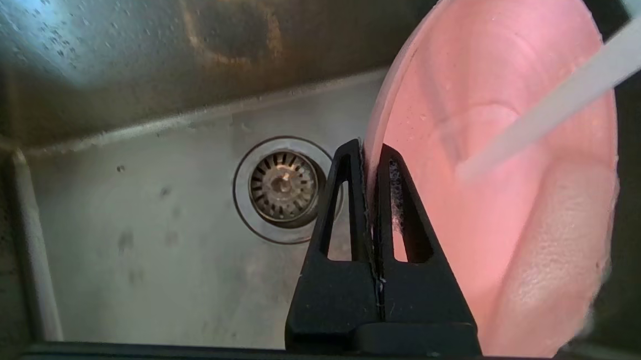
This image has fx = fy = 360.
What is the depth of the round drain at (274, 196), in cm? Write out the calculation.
Physical size: about 10.8 cm
Edge pixels: (263, 238), (291, 137)
Apparent size = sqrt((291 - 263)^2 + (238 - 137)^2) = 105 px
Depth = focal length * physical size / apparent size = 360 * 10.8 / 105 = 37.0 cm
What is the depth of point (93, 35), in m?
0.23
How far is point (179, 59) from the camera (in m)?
0.28
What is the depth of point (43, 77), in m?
0.24
